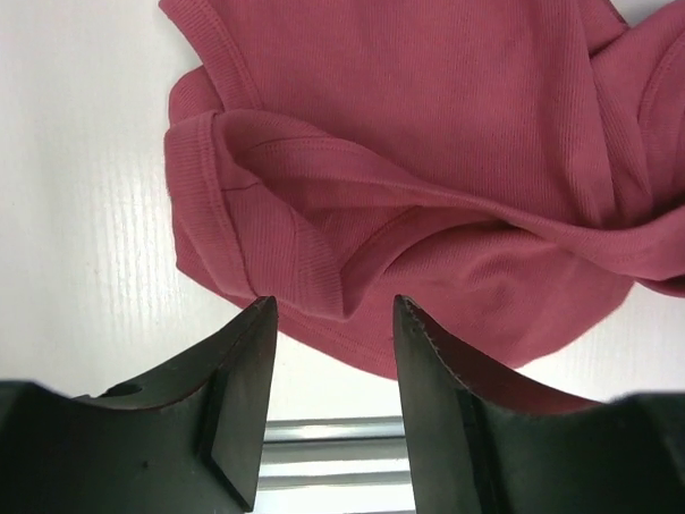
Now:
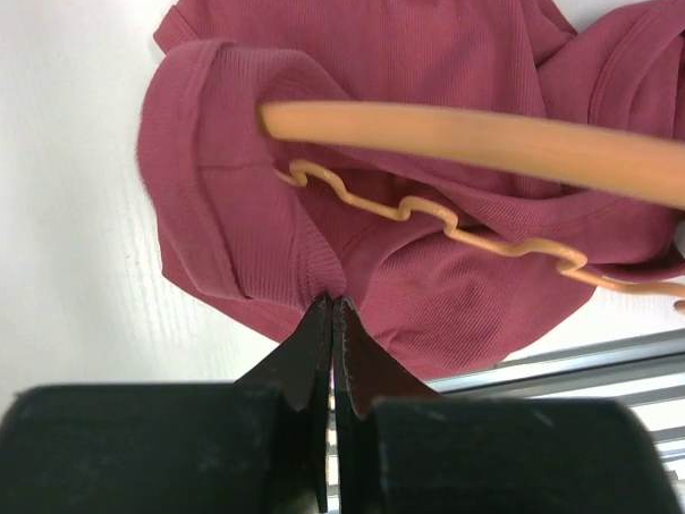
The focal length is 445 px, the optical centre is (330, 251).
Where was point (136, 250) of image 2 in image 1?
[96, 258]
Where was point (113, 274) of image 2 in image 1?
[70, 279]
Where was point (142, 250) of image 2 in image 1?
[102, 259]
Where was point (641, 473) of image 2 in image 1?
on the gripper
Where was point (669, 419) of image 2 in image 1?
hidden
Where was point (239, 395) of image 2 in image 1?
on the gripper
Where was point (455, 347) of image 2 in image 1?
hidden
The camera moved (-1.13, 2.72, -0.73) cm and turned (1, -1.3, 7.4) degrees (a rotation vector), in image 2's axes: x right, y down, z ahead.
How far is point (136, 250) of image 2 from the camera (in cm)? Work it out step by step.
Same point in image 1: (96, 258)
Lens distortion: small
With the camera's turn undone = (96, 258) rotated by (-1, 1.3, -7.4) degrees = (112, 295)
Parallax in y = 295 - 250 = 45 px
Pixels from centre = 295 - 251 = 44 px
Depth = (focal length * move down - pixels from centre * move ahead) / parallax = (445 * 2.72 - 44 * (-0.73)) / 45 = (1210.4 - (-32.12)) / 45 = 1242.52 / 45 = 27.6 cm
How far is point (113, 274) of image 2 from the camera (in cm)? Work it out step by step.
Same point in image 1: (70, 279)
Lens distortion: small
With the camera's turn undone = (70, 279) rotated by (-1, 1.3, -7.4) degrees = (89, 319)
Parallax in y = 319 - 274 = 45 px
Pixels from centre = 319 - 251 = 68 px
Depth = (focal length * move down - pixels from centre * move ahead) / parallax = (445 * 2.72 - 68 * (-0.73)) / 45 = (1210.4 - (-49.64)) / 45 = 1260.04 / 45 = 28.0 cm
